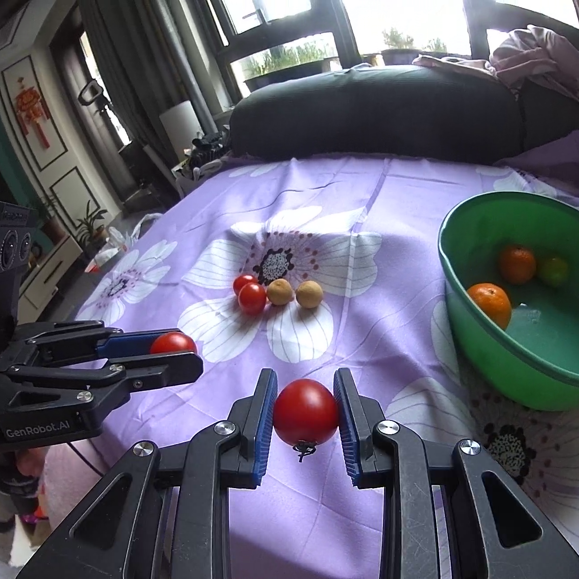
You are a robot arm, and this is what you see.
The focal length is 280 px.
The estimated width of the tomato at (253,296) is 2.9 cm.
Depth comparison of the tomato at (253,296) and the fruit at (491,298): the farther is the tomato.
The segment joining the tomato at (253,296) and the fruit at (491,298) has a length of 21.2 cm.
